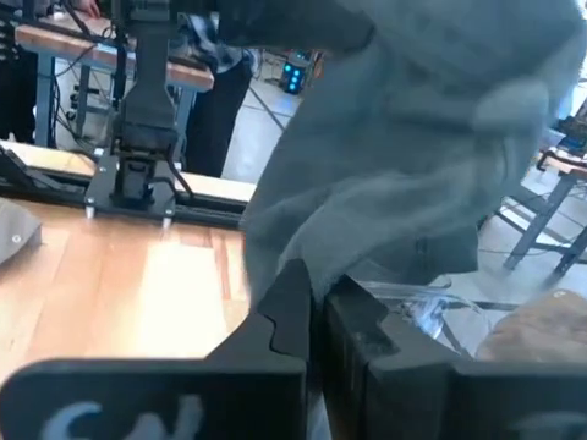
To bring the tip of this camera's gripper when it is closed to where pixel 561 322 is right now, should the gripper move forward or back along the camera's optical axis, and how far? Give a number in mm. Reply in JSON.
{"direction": "forward", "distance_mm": 220}

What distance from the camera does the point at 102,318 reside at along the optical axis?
39.4cm

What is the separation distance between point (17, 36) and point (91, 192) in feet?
4.938

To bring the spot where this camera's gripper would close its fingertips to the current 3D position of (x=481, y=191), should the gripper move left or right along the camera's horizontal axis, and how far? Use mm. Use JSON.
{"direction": "right", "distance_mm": 47}

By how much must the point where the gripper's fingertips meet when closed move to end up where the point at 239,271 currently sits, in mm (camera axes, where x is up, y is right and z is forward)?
(-53, -78, 431)

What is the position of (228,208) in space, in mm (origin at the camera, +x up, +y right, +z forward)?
(19, -111, 663)

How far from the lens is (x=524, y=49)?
0.368 feet

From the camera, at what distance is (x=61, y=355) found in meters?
0.343

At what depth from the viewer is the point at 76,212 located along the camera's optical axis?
539 mm

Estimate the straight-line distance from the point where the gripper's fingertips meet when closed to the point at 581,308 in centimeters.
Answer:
31.9

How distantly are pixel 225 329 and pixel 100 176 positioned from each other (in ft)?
1.068

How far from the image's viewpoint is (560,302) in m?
0.343

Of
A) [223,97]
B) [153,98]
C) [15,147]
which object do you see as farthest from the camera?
[223,97]

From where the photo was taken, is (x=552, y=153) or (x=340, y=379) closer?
(x=340, y=379)

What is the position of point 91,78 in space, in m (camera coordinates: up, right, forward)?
(0.898, -1.288, 2.425)

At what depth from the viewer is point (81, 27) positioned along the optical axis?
179.4 centimetres

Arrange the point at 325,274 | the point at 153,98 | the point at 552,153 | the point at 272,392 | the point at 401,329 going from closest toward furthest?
the point at 272,392 < the point at 401,329 < the point at 325,274 < the point at 153,98 < the point at 552,153

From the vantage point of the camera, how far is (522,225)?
3146 millimetres

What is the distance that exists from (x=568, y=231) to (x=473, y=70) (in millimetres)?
3934

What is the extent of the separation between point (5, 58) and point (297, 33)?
204.0 cm

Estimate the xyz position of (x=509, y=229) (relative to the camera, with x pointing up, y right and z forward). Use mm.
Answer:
(-77, 1796, 3457)

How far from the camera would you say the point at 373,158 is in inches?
5.17

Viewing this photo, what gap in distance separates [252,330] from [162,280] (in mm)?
439

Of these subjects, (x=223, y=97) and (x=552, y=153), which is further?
(x=552, y=153)

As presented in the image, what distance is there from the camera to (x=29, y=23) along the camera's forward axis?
64.18 inches

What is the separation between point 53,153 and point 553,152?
10.541ft

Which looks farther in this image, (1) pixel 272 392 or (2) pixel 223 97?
(2) pixel 223 97
